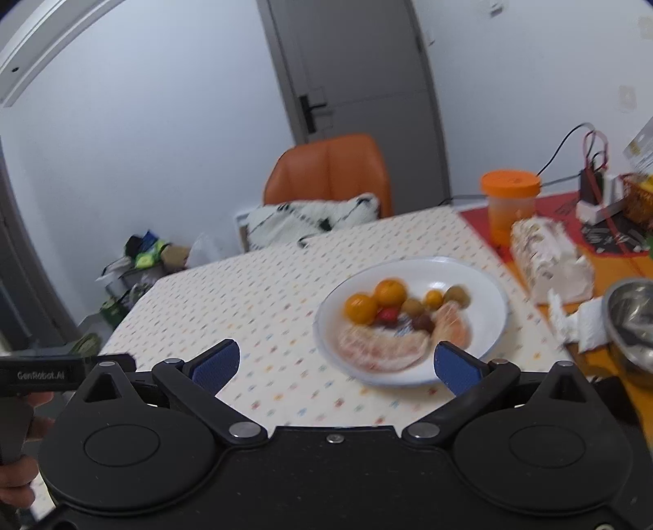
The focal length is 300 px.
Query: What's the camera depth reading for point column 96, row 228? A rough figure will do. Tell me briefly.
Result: Roughly 1.76 metres.
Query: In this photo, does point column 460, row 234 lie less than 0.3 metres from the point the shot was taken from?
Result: No
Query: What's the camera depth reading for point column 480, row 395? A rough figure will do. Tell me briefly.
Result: About 0.07 metres from the camera.
